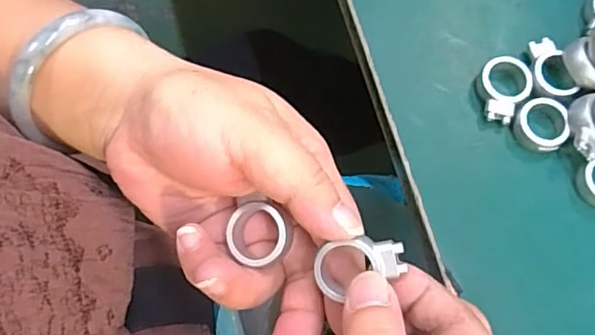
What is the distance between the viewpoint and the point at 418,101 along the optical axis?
27.7 cm

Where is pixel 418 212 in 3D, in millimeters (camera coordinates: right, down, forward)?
(59, 22, 261)

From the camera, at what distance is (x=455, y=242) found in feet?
0.836

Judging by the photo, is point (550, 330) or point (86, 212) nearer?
point (86, 212)

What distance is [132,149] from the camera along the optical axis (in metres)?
0.209

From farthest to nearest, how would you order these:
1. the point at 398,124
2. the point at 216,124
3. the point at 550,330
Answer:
1. the point at 398,124
2. the point at 550,330
3. the point at 216,124

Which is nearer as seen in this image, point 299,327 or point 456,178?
point 299,327

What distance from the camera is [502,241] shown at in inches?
10.01

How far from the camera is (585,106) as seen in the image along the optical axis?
0.853ft

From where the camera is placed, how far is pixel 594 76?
0.263 metres

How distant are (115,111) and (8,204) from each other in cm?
5.2

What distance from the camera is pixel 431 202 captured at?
260 millimetres

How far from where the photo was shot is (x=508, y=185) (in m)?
0.263

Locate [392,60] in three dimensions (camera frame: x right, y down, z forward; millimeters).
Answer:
(50, -56, 282)

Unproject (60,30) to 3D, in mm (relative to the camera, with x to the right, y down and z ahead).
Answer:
(-95, -55, 216)

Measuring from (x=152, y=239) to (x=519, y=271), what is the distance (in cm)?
18.8

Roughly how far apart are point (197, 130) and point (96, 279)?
74 millimetres

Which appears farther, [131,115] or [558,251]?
[558,251]

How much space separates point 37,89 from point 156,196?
6.6 cm

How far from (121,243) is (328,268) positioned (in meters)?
0.088

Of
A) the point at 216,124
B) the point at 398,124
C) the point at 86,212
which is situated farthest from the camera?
the point at 398,124

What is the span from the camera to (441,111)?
276 mm

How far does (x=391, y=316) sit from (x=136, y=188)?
0.112 metres
